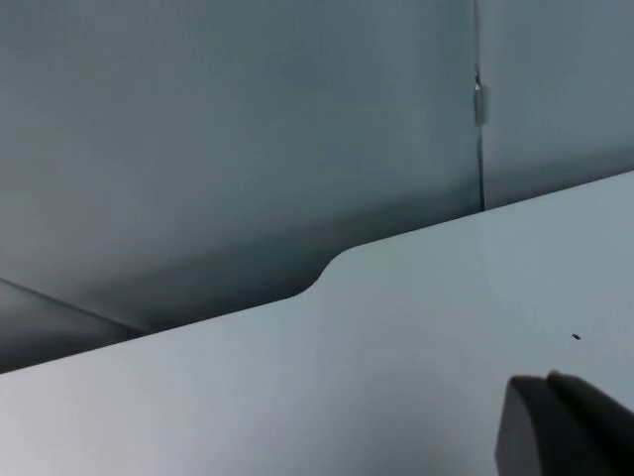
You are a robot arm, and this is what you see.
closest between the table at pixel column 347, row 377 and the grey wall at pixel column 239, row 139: the grey wall
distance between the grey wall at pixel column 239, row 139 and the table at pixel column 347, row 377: 0.210 metres
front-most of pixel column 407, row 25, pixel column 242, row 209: pixel column 407, row 25
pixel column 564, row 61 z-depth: 0.375 metres
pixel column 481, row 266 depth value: 0.488 metres
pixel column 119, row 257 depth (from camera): 0.532 metres
